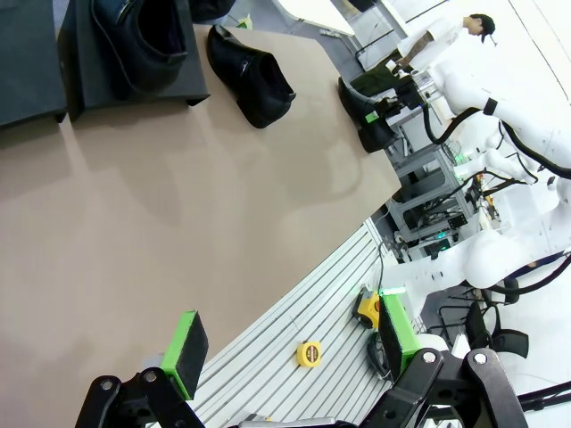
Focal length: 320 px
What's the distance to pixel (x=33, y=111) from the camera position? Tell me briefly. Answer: Somewhere near 28.0 centimetres.
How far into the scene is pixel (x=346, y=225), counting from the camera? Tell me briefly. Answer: Looks like 74.5 centimetres.
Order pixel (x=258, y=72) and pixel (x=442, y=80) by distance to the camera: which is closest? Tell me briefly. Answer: The closer one is pixel (x=258, y=72).
